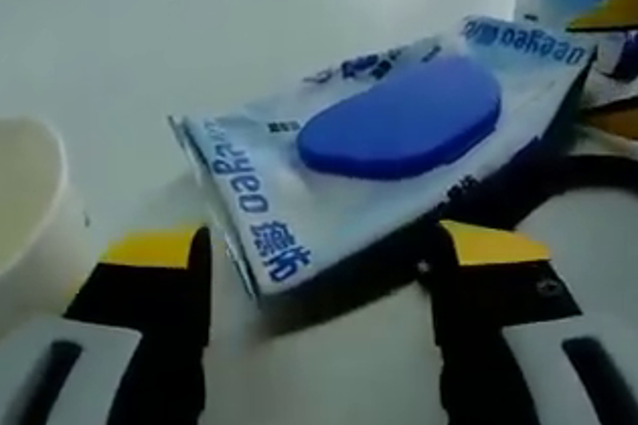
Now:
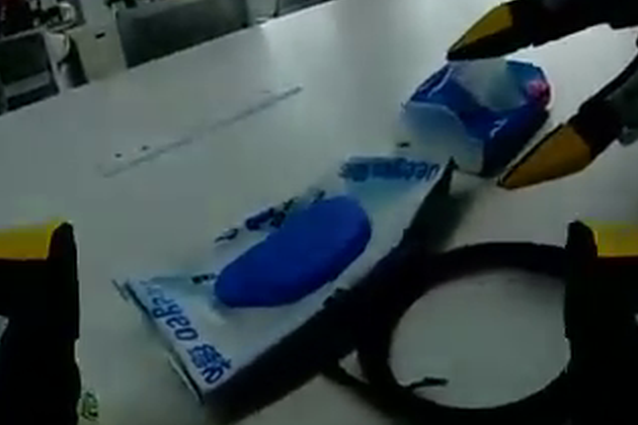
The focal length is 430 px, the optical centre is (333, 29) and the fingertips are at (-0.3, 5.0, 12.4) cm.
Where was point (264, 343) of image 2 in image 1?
[359, 234]
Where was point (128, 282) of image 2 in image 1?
[187, 121]
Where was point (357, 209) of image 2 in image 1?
[487, 78]
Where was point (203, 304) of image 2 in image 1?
[279, 161]
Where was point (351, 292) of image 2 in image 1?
[481, 185]
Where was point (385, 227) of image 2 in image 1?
[518, 109]
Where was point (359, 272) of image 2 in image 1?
[493, 160]
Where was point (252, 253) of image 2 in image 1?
[348, 106]
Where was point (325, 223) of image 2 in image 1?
[446, 87]
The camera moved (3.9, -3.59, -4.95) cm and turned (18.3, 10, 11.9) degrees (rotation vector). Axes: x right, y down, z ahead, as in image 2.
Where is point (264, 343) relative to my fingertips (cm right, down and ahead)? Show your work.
Same point in image 1: (359, 234)
Lens distortion: too large to triangulate
Depth ~ 16.8 cm
Right of the camera ~ -3.4 cm
Down from the camera ~ 15.4 cm
Offset = (right, down, depth) - fingertips = (-3.4, 15.4, 16.8) - (-0.3, 5.0, 12.4) = (-3.1, 10.4, 4.4) cm
If I closed now, would that point be between the fingertips? no
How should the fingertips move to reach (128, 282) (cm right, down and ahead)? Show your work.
Same point in image 1: (187, 121)
Lens distortion: too large to triangulate
Depth ~ 20.1 cm
Right of the camera ~ -12.1 cm
Down from the camera ~ 15.0 cm
Offset = (right, down, depth) - fingertips = (-12.1, 15.0, 20.1) - (-0.3, 5.0, 12.4) = (-11.8, 10.0, 7.7) cm
If I closed now, would that point be between the fingertips? no
